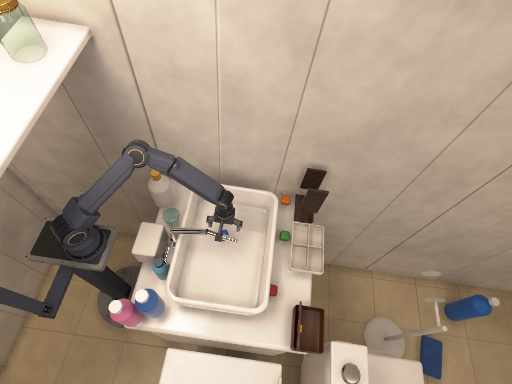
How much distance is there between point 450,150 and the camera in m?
1.03

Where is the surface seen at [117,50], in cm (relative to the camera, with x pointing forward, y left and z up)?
(85.3, 37.9, 38.7)

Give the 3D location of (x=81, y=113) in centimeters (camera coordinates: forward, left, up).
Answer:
(110.2, 61.6, 27.7)

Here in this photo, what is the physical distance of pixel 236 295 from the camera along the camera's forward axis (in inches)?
46.39

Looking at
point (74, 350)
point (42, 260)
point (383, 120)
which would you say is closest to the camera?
point (383, 120)

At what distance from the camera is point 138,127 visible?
1.13 m

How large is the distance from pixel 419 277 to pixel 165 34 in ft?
7.12

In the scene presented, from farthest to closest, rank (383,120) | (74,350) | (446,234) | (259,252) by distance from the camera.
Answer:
(74,350)
(446,234)
(259,252)
(383,120)

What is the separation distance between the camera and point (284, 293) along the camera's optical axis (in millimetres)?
1211

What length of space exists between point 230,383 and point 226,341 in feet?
0.44

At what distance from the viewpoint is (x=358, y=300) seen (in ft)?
6.73

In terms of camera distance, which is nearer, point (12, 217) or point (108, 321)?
point (12, 217)

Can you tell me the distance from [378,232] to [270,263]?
2.526ft

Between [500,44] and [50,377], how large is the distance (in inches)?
93.21

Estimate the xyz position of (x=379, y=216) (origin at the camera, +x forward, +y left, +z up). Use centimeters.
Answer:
(147.8, -58.5, -11.6)

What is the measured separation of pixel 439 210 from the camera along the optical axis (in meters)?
1.36

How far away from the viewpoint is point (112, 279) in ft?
5.11

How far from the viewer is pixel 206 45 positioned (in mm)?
805

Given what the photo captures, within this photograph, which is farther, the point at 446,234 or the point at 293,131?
the point at 446,234

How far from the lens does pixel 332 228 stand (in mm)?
1656

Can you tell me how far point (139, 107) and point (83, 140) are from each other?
372 mm

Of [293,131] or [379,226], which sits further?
[379,226]

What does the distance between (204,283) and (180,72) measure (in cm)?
75.2
